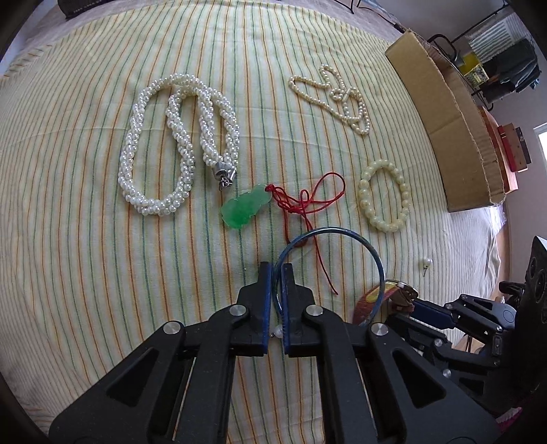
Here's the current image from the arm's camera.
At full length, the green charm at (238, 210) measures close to 3 centimetres.
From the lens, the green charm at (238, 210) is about 11 centimetres away.
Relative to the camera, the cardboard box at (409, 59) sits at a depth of 17 centimetres.
